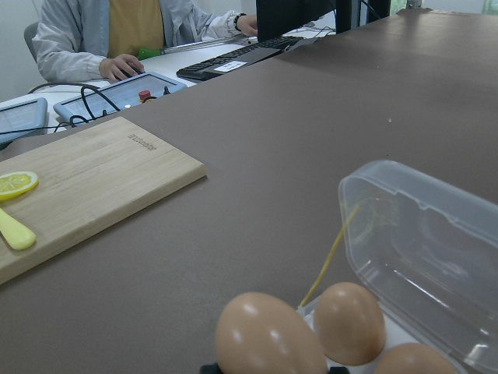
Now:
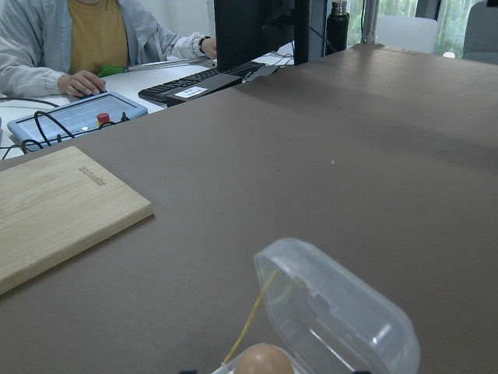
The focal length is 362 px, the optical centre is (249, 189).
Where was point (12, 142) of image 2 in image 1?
[59, 123]
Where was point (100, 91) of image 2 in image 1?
[139, 72]
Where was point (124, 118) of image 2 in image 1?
[167, 92]
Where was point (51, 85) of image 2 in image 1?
[93, 69]
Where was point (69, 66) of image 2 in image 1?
[107, 50]
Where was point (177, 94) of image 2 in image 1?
[216, 69]
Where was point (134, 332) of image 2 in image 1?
[198, 284]
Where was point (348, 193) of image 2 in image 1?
[410, 149]
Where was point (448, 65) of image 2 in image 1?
out of view
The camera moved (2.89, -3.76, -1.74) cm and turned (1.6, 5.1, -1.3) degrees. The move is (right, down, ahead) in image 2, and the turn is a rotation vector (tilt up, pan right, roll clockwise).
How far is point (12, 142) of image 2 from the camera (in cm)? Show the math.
Same point in image 1: (59, 123)
Lens distortion: small
Corrected for the turn = (59, 123) rotated by (-1.6, -5.1, 1.3) degrees = (18, 125)
Parallax in y = 125 − 142 = -17 px
Pixels from centre = 125 − 189 = -64 px
Depth = (focal length × move down − pixels from centre × move ahead) ÷ parallax = (362 × (-3.76) − (-64) × (-1.74)) ÷ (-17) = (-1361.12 − 111.36) ÷ (-17) = -1472.48 ÷ (-17) = 86.6 cm
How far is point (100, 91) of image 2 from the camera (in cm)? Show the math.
Same point in image 1: (139, 72)
Lens distortion: small
Corrected for the turn = (139, 72) rotated by (-1.6, -5.1, 1.3) degrees = (107, 77)
Parallax in y = 77 − 91 = -14 px
Pixels from centre = 77 − 189 = -112 px
Depth = (focal length × move down − pixels from centre × move ahead) ÷ parallax = (362 × (-3.76) − (-112) × (-1.74)) ÷ (-14) = (-1361.12 − 194.88) ÷ (-14) = -1556 ÷ (-14) = 111.1 cm
